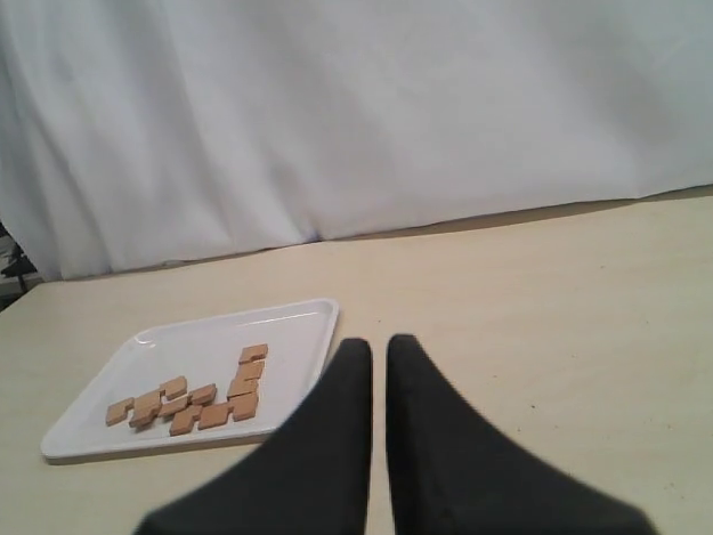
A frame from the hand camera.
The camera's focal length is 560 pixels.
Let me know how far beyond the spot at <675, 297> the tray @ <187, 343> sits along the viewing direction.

15.3cm

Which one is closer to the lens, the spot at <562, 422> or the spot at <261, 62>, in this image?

the spot at <562, 422>

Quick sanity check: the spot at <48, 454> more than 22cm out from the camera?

yes

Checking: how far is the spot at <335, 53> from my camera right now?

65.3cm

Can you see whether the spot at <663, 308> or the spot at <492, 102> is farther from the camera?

the spot at <492, 102>

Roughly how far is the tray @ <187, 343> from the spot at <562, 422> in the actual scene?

40.9cm

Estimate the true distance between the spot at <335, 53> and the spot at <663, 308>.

43.8cm

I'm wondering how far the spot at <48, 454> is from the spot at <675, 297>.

56.2cm

